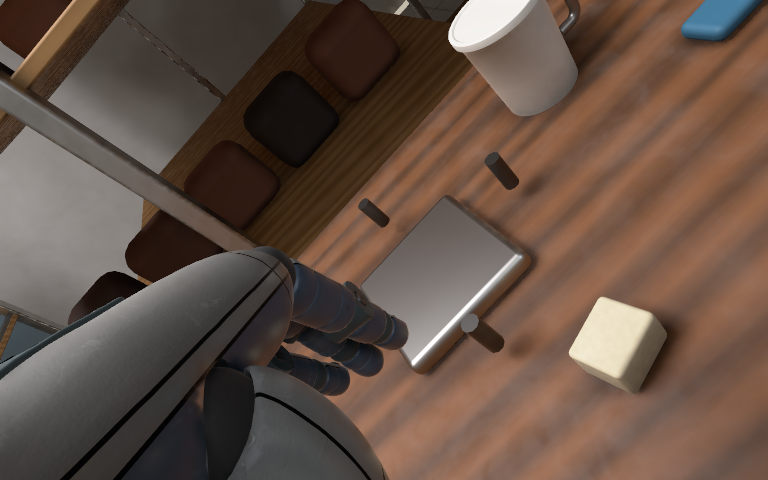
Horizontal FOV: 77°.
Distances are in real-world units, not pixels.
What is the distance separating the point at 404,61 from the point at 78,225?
2.822 m

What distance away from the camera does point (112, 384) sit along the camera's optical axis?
6.5 cm

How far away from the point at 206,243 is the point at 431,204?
95.1 centimetres

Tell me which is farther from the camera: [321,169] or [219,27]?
[219,27]

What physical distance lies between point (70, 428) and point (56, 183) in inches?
141.93

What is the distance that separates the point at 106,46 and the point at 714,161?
127.70 inches

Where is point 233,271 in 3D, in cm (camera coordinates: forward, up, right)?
(10.6, -0.7, -3.3)

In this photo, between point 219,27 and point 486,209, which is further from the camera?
point 219,27

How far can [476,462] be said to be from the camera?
0.376 metres

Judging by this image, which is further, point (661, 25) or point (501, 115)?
point (501, 115)

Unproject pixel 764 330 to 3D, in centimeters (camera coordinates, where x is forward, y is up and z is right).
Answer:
(30.1, -5.6, 23.5)

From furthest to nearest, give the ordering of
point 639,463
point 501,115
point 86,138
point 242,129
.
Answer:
point 242,129 > point 86,138 > point 501,115 > point 639,463

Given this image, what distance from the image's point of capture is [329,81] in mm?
1318

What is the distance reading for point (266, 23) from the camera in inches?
121.09

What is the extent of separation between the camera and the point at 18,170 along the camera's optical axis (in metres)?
2.922

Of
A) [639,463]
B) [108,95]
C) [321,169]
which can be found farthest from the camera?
[108,95]

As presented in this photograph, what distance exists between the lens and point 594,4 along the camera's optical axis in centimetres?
58.9

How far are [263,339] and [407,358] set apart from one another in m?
0.365

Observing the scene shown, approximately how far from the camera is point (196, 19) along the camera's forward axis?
115.07 inches

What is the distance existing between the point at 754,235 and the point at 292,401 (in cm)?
37.0

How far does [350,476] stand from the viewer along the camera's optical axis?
3.18 inches

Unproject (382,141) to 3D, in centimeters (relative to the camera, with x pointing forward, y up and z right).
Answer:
(113.4, 23.0, -0.4)

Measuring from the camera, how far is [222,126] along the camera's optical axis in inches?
86.01
